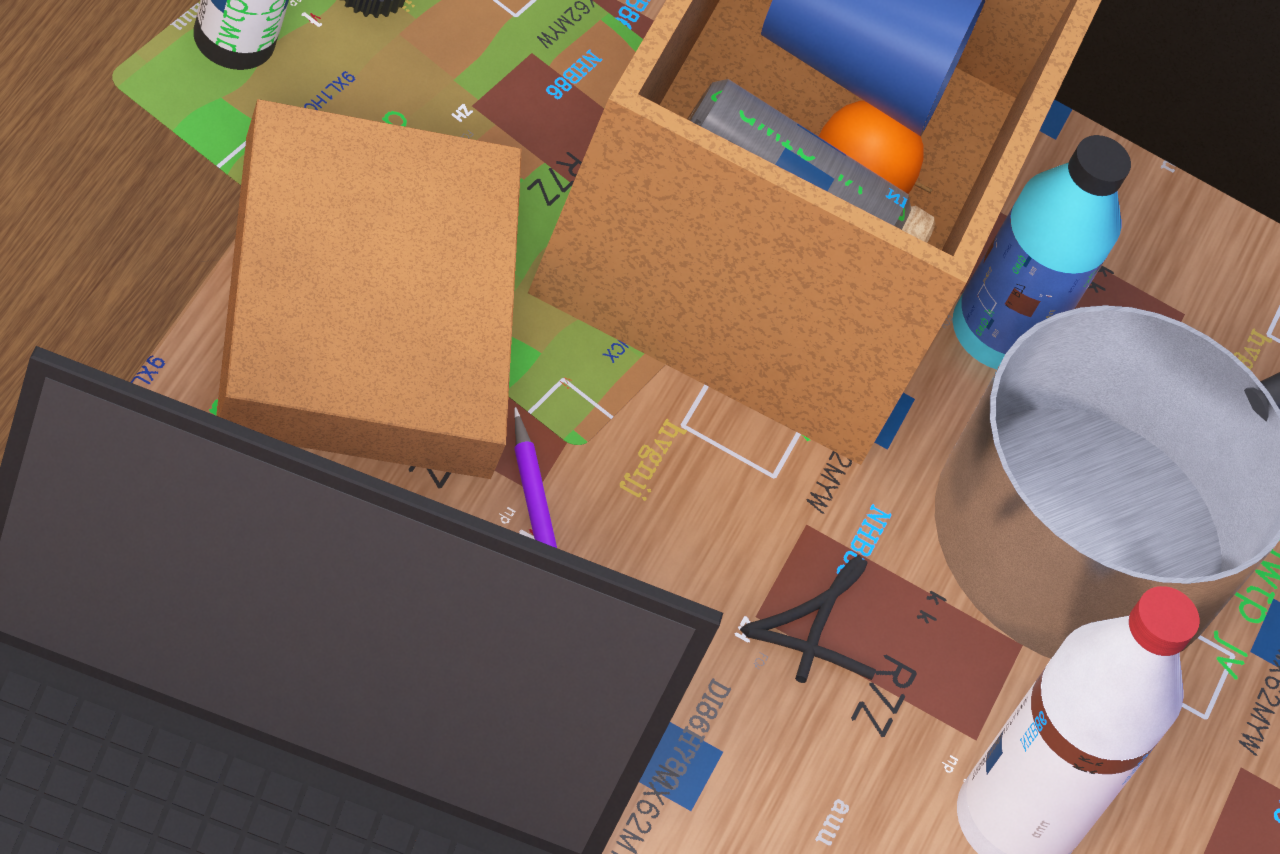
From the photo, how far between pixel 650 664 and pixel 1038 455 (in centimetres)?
40.6

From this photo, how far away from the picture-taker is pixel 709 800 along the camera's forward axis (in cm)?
186.2

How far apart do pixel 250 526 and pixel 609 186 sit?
1.056 ft

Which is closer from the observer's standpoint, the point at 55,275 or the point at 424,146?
the point at 424,146

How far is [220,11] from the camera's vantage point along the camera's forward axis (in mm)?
2001

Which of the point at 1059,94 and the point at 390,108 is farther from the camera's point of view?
the point at 1059,94

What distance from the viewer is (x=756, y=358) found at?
1969 millimetres

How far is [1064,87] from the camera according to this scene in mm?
2561

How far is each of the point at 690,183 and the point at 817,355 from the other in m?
0.12

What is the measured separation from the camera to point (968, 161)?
2134mm

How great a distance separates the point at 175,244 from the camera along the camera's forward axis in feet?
10.22

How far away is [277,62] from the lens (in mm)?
2045

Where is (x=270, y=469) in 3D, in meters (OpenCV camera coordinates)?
(-0.164, 0.019, 1.662)

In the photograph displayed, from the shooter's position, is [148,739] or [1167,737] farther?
[1167,737]

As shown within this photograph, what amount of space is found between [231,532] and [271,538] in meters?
0.02

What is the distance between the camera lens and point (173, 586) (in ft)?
5.69

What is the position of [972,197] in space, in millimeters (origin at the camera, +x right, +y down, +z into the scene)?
(180, -124, 2036)
